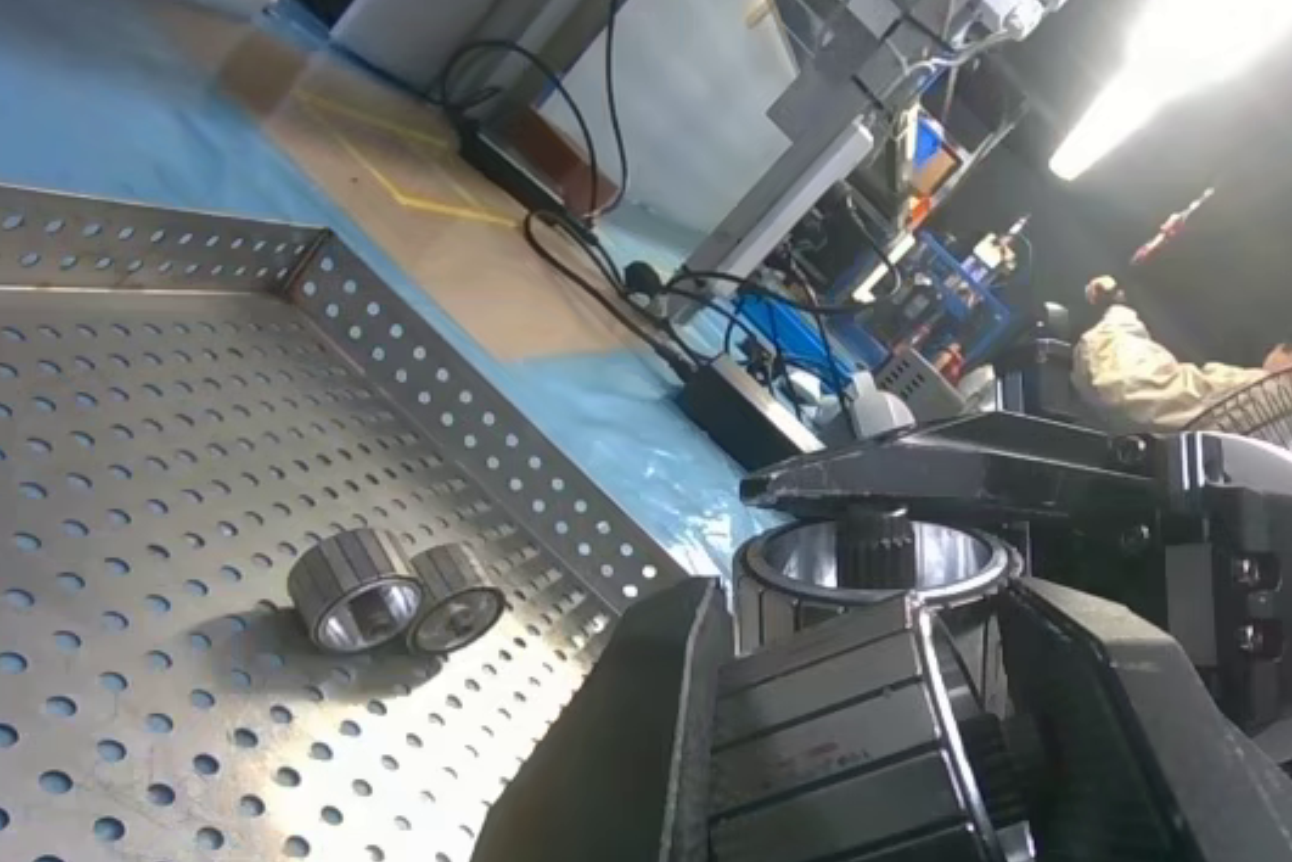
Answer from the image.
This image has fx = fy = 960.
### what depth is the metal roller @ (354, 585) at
The metal roller @ (354, 585) sits about 26.6 cm away.

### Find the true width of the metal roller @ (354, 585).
Just about 3.2 cm.

